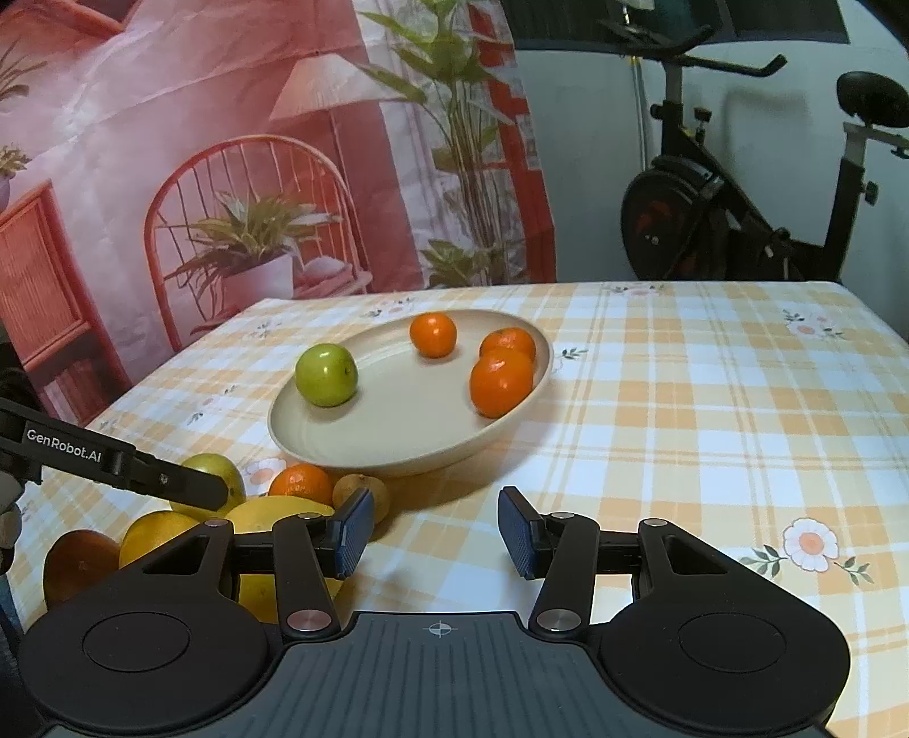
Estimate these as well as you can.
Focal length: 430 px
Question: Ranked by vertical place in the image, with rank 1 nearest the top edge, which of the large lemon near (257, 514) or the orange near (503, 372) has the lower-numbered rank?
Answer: the orange

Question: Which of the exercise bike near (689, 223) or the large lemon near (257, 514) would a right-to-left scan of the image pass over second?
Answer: the large lemon

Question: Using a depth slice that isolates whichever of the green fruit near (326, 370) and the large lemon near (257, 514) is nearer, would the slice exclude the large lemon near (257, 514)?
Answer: no

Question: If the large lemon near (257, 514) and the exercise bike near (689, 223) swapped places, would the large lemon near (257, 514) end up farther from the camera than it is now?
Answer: yes

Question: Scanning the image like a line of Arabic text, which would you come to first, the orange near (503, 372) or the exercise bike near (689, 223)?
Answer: the exercise bike

